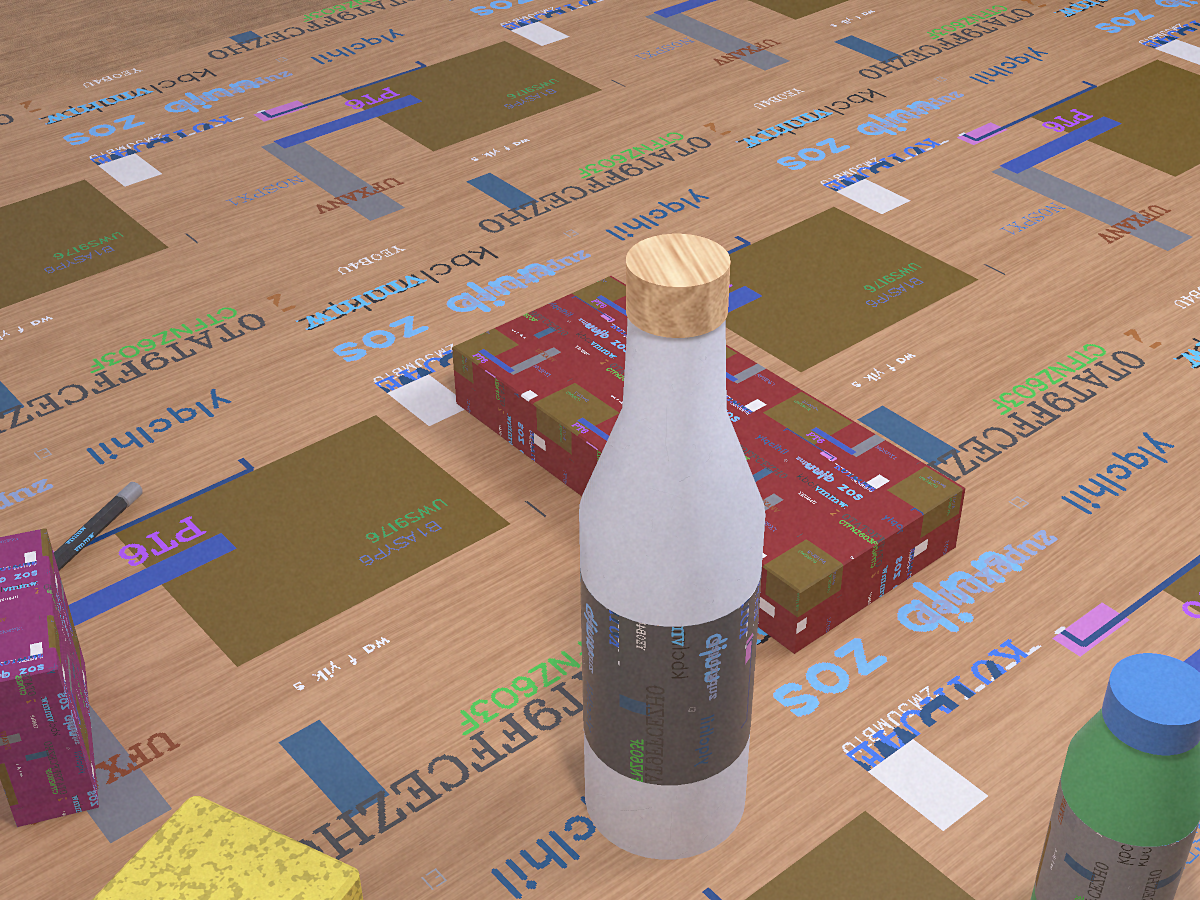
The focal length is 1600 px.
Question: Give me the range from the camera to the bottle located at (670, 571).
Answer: 49.1 cm

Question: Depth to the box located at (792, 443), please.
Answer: 71.3 cm

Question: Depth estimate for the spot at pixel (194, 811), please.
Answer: 54.5 cm

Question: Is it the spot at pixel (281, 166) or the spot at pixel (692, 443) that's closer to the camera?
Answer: The spot at pixel (692, 443)

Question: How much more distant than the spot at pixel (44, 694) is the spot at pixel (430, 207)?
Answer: 40.6 cm

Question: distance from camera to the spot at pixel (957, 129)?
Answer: 103.9 cm

